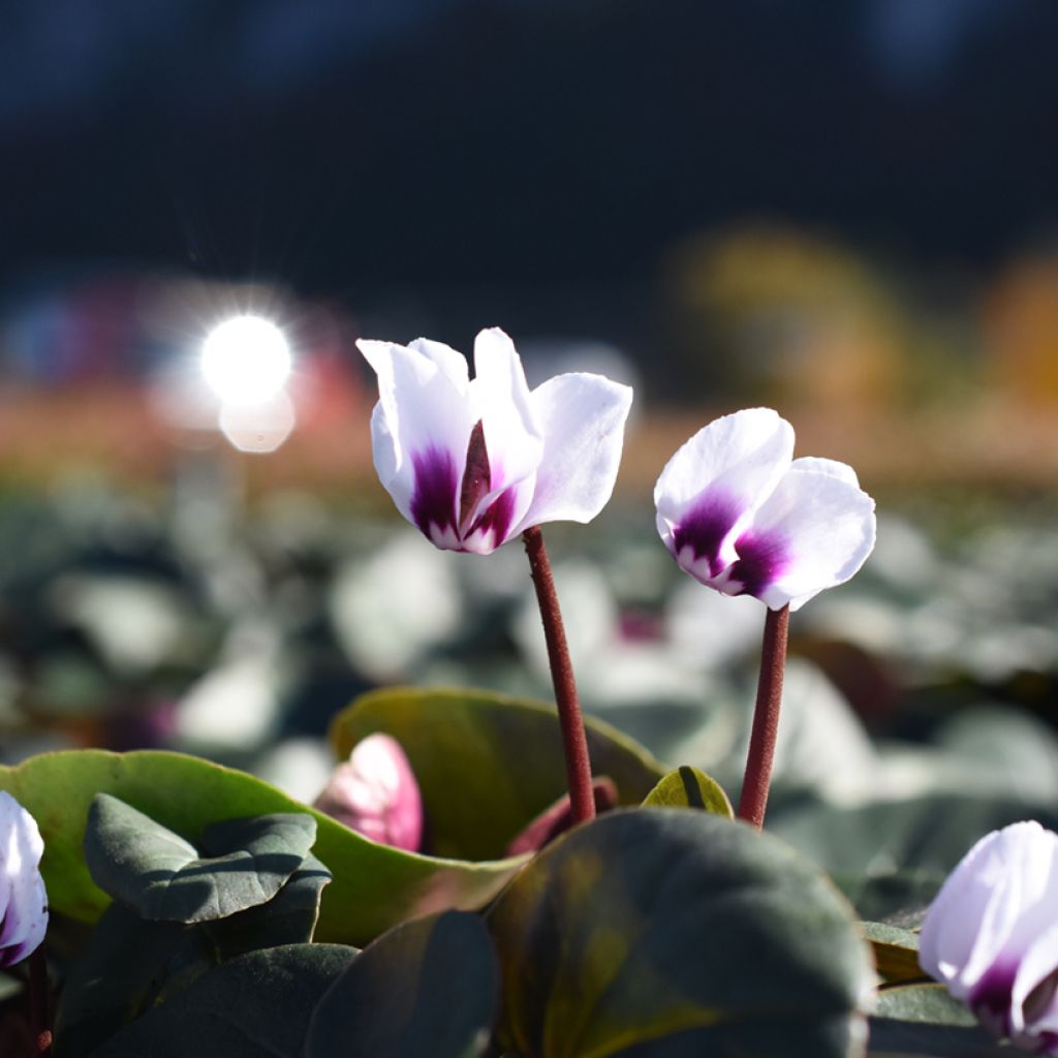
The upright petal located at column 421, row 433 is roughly 9 mm across.
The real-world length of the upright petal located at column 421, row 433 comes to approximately 18 mm.
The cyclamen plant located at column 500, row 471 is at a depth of 205 mm.
